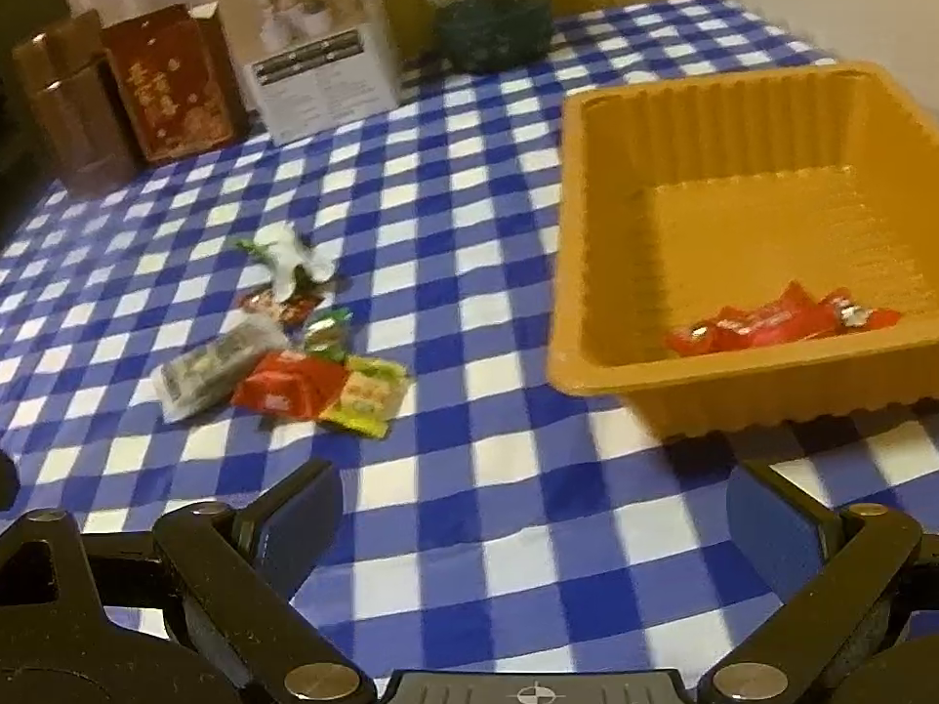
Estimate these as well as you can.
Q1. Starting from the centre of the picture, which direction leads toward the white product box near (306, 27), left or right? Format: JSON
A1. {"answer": "left"}

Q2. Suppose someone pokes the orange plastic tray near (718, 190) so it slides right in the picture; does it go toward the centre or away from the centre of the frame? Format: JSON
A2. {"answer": "away from the centre"}

